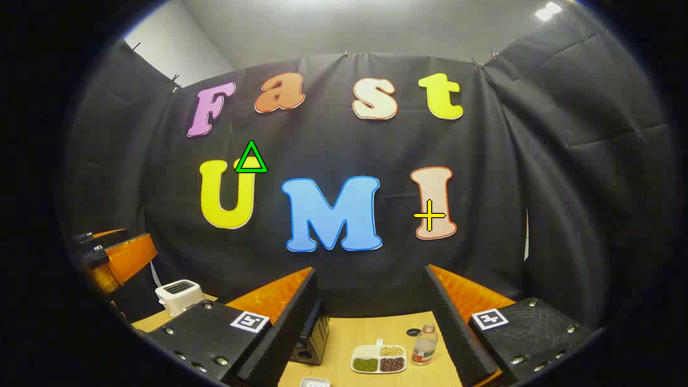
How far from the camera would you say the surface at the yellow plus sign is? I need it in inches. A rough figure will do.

~27in

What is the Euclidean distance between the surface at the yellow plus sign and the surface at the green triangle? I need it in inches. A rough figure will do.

~28in

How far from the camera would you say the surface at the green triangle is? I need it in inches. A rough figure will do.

~29in

